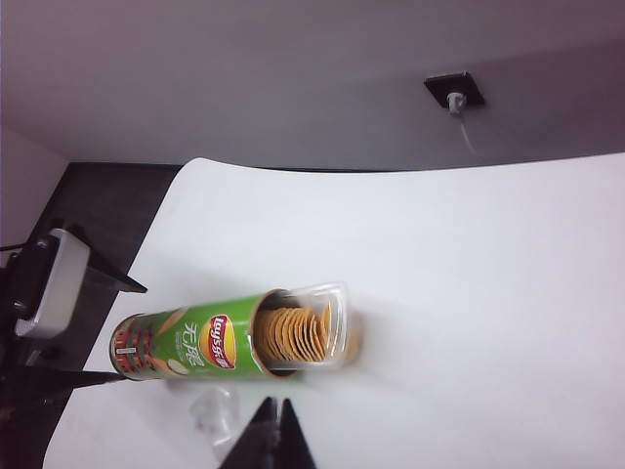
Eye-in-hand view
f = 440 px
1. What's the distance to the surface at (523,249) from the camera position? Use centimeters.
29.6 cm
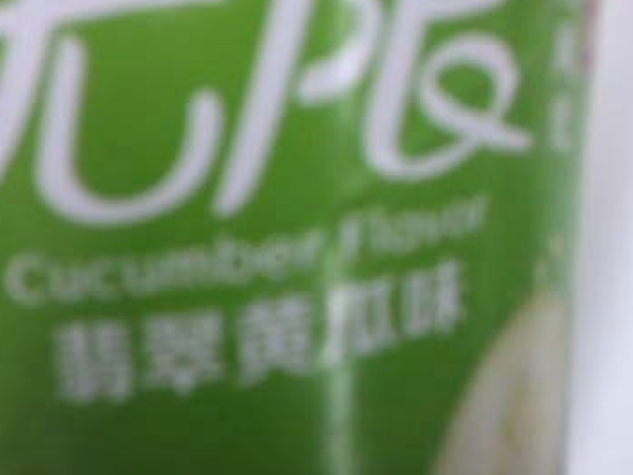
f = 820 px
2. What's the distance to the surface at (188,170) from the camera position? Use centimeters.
5.4 cm
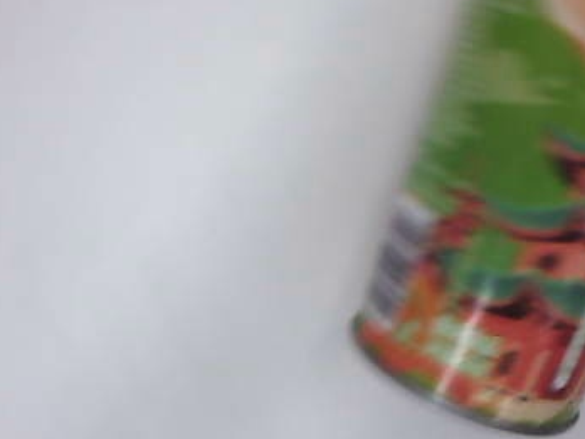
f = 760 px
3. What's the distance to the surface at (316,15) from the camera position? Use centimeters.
23.8 cm
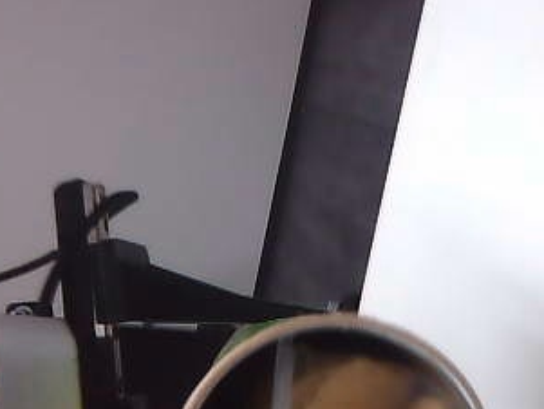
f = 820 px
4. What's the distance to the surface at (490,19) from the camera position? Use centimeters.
49.0 cm
